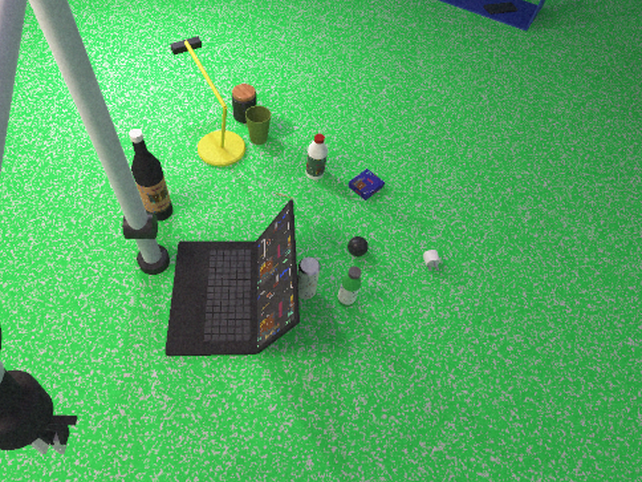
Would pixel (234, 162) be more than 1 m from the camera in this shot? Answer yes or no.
Yes

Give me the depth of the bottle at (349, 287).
~1.09 m

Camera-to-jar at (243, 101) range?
~1.45 m

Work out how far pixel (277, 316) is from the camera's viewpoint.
~1.01 m

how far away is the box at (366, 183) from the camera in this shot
~1.39 m

